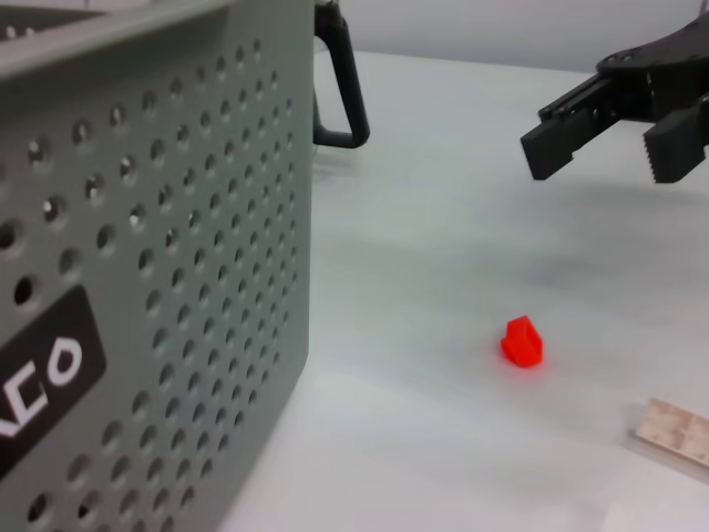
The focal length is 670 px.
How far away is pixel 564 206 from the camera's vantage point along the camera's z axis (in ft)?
1.400

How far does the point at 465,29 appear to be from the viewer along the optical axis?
2.580ft

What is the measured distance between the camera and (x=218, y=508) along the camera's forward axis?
0.676ft

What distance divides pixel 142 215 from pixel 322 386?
155mm

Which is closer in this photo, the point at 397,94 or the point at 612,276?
the point at 612,276

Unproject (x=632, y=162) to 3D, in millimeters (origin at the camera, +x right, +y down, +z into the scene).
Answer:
(206, -78, 493)

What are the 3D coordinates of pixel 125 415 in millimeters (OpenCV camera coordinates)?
(-47, 31, 146)

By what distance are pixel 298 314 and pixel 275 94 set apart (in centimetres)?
8.7

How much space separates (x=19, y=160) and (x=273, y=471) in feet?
0.534

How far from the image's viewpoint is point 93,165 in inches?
4.82

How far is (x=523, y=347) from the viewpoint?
287mm

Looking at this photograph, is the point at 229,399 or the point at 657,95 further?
the point at 657,95

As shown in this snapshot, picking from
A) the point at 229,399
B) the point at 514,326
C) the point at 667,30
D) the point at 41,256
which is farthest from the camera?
the point at 667,30

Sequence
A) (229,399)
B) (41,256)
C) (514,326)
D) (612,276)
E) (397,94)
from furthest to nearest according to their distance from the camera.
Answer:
(397,94) → (612,276) → (514,326) → (229,399) → (41,256)

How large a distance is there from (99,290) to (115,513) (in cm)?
5.3

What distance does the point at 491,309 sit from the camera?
328 mm

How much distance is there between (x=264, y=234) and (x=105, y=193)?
0.253ft

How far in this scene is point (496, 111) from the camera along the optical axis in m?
0.596

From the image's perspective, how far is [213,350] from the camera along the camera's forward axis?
0.592ft

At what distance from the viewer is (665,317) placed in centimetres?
32.3

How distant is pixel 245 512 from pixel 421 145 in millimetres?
356

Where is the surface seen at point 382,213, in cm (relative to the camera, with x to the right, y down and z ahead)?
(2.2, -3.6, 41.8)

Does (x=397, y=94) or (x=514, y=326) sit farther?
(x=397, y=94)
